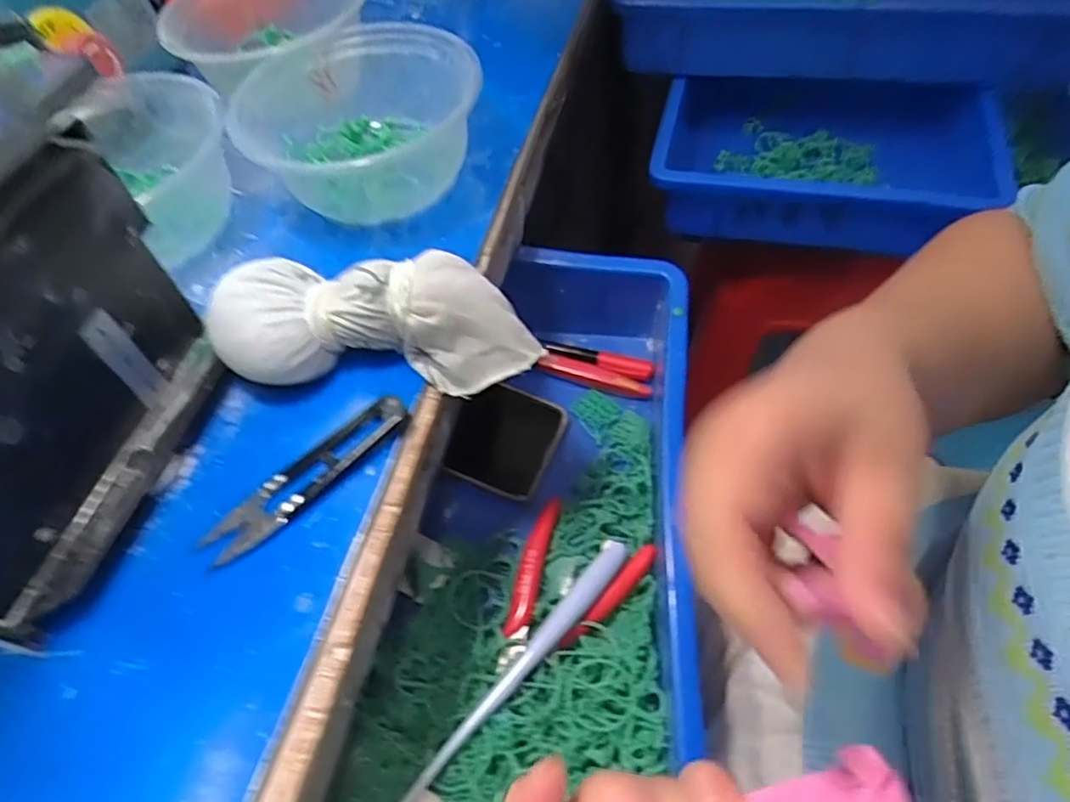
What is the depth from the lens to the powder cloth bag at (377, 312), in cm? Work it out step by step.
Edges: (205, 321), (540, 343)
Actual size across the line of sight ≈ 15.8 cm
Apparent size = sqrt((540 - 205)^2 + (343 - 321)^2) = 336 px
Focal length ≈ 660 px
Distance = focal length * actual size / apparent size = 660 * 15.8 / 336 = 31.0 cm
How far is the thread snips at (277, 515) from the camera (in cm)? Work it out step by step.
Edges: (213, 565), (403, 404)
Actual size across the line of sight ≈ 10.8 cm
Apparent size = sqrt((403 - 213)^2 + (565 - 404)^2) = 249 px
Distance = focal length * actual size / apparent size = 660 * 10.8 / 249 = 28.6 cm
